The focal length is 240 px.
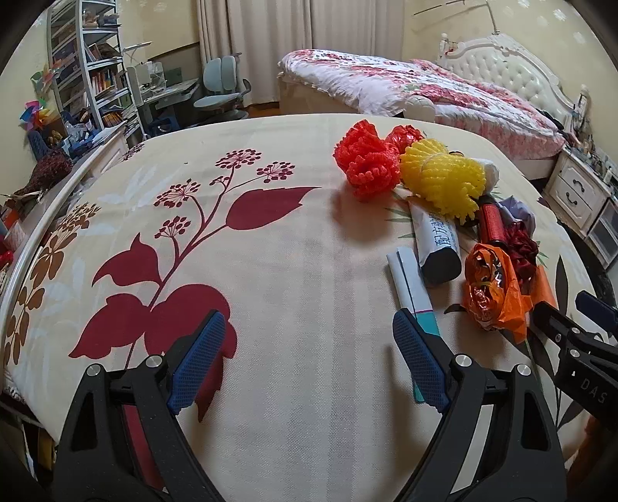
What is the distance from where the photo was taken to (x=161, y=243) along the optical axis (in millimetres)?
179

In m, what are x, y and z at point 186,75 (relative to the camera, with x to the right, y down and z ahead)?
(-1.400, -1.979, 1.888)

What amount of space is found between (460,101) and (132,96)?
2.103m

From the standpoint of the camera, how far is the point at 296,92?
149.1 centimetres

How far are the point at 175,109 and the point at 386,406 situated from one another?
2.960m

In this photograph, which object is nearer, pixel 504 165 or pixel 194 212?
pixel 194 212

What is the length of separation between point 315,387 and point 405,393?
0.048 m

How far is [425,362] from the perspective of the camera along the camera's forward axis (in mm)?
76

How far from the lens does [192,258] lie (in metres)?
0.167

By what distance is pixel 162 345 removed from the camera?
0.121 meters

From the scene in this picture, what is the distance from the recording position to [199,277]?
15.6 cm

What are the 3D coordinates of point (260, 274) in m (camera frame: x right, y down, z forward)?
(-0.033, 0.016, 0.156)

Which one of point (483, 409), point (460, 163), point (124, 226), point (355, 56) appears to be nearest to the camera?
point (483, 409)

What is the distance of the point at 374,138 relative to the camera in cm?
16.4

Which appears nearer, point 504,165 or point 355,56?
point 504,165

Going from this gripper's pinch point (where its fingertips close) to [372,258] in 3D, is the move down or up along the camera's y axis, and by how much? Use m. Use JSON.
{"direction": "up", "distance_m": 0.028}

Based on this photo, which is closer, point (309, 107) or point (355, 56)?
point (309, 107)

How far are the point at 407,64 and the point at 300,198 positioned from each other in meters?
2.588

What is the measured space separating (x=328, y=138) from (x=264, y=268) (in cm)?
22.1

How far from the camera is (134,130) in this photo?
4.169ft

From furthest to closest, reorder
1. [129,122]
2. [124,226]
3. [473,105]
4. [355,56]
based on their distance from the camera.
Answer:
[355,56] > [129,122] > [473,105] > [124,226]

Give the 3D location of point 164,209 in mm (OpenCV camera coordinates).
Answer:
(-149, -41, 211)

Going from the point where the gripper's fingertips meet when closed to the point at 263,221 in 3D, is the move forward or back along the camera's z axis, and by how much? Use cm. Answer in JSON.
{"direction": "forward", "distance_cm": 6.0}

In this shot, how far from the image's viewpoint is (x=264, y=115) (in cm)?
229.0

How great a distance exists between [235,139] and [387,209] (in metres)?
0.252

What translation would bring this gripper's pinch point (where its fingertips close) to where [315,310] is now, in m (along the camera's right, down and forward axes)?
(0.003, 0.001, 0.007)

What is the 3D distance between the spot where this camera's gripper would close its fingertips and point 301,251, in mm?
50
